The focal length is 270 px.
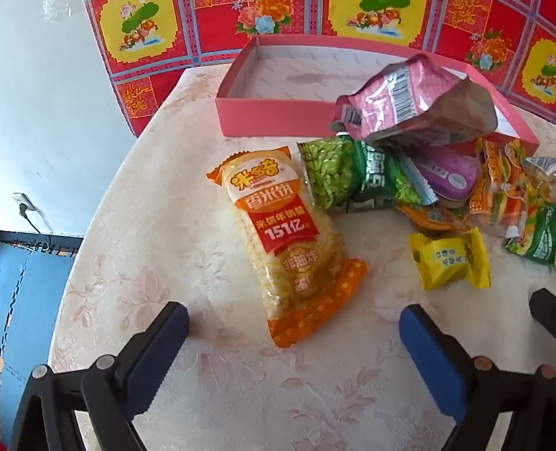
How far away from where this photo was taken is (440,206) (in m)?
0.124

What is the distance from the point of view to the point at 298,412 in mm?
88

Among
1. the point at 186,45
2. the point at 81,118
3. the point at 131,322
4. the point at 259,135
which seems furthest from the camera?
the point at 81,118

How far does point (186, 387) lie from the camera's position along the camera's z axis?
0.095 meters

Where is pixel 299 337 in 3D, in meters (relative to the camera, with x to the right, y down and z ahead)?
(0.009, 0.047, 0.104)

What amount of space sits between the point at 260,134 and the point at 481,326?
0.188 m

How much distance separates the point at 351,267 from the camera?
11.8 centimetres

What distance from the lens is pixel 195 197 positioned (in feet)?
0.514

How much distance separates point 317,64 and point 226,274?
0.851 feet

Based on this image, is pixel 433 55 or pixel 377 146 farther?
pixel 433 55

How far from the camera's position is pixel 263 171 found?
5.30 inches

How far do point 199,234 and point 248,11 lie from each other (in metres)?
0.270

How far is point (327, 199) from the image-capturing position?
0.124 meters

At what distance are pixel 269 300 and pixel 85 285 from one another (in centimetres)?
11.0

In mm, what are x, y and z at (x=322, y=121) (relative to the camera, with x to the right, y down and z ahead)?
(30, -72, 172)

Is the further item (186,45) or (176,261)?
(186,45)

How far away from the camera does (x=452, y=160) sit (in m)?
0.142

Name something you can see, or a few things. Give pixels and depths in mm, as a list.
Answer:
- purple tin (448, 173): 134 mm
- rice cracker pack (284, 243): 113 mm
- yellow candy (450, 258): 107 mm
- pink pouch (413, 104): 86 mm
- table (260, 413): 89 mm
- pink box (278, 117): 173 mm
